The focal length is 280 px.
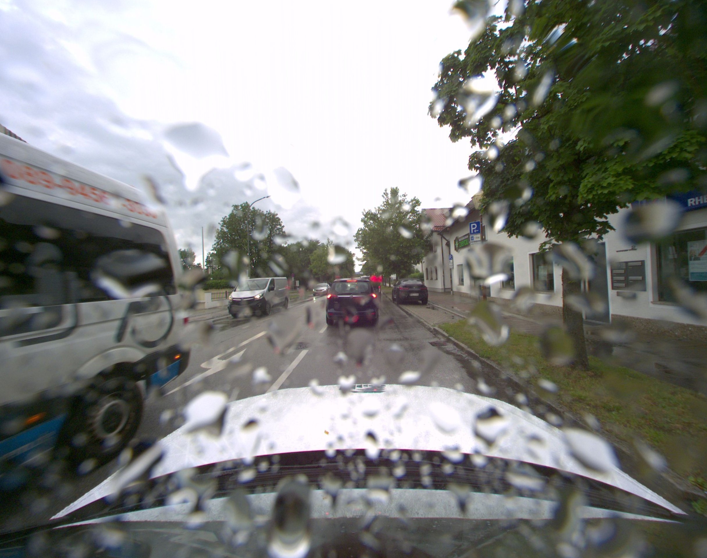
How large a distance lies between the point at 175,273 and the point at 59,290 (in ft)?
4.06

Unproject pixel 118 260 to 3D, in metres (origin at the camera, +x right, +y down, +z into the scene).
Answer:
(-2.19, -0.17, 2.66)

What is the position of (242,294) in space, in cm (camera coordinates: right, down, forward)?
(-560, 77, 1436)

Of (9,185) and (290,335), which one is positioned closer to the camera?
(9,185)

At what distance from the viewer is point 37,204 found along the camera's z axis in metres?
2.10

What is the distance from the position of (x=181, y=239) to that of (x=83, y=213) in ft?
4.04

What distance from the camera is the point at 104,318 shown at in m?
2.42

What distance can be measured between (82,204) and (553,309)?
12.6m

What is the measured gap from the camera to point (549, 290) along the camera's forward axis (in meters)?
10.8

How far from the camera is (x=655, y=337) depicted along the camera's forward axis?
20.5 ft

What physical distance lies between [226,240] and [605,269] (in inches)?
1283

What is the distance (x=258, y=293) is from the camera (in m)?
14.3

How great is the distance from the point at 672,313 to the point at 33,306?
10273mm

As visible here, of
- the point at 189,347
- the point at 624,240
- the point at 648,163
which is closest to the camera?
the point at 648,163

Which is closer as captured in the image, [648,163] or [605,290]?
[648,163]

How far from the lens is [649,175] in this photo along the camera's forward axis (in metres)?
3.13

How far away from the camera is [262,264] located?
32.0m

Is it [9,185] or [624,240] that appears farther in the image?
[624,240]

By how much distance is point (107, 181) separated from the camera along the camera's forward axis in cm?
272

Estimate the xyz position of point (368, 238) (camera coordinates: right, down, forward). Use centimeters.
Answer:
(166, -432, 3041)

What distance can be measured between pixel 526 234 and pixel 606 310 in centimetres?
475

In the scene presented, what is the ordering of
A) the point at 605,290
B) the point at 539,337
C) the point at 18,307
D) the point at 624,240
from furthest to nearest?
the point at 605,290 → the point at 624,240 → the point at 539,337 → the point at 18,307

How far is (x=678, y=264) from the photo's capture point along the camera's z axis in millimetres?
6555
